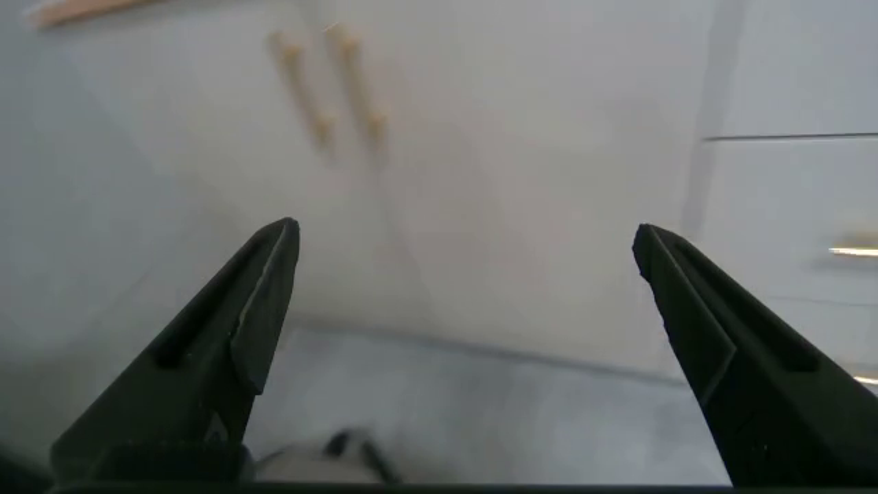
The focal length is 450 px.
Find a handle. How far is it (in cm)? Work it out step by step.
Location: (288, 52)
Edge pixels: (278, 32), (328, 140)
Size in the image = sqrt((328 - 278)^2 + (140 - 32)^2) = 119 px
True size: about 14.5 cm
Depth = focal length * true size / size in the image = 450 * 14.5 / 119 = 54.8 cm
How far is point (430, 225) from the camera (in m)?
0.690
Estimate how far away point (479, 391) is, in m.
0.863
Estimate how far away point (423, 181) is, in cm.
63.0
